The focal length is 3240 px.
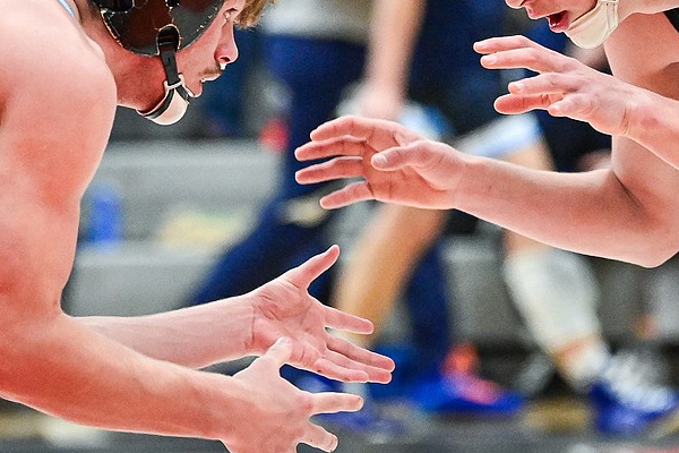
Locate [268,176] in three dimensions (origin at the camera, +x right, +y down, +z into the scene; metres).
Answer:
(-0.31, -0.22, 14.41)

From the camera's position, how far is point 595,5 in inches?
219

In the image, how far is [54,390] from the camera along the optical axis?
455 cm

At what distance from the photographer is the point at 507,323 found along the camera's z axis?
503 inches

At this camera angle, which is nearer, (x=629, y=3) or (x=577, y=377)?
(x=629, y=3)

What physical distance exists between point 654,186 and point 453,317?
5792 millimetres

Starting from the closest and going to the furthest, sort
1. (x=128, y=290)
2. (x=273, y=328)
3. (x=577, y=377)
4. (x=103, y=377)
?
1. (x=103, y=377)
2. (x=273, y=328)
3. (x=577, y=377)
4. (x=128, y=290)

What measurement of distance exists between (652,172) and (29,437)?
5.36 meters

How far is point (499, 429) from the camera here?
35.8 ft

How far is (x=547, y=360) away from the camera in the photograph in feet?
40.7

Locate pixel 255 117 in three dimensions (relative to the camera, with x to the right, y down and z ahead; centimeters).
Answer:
(-40, -52, 1550)

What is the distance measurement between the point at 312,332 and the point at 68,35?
1122mm

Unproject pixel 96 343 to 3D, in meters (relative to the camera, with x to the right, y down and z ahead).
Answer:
(-0.35, 0.17, 4.63)

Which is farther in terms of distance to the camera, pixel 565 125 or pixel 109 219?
pixel 109 219

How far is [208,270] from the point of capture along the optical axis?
40.8ft

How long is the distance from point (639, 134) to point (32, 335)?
1048 mm

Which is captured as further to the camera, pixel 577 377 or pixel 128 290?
pixel 128 290

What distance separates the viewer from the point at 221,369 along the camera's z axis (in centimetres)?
1168

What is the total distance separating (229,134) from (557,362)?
12.7 ft

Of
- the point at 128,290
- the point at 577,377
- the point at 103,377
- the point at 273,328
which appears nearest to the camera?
the point at 103,377

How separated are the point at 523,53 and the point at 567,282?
6.46 meters

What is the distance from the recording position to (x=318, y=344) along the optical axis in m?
5.59

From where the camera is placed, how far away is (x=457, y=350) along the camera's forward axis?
12.2 meters
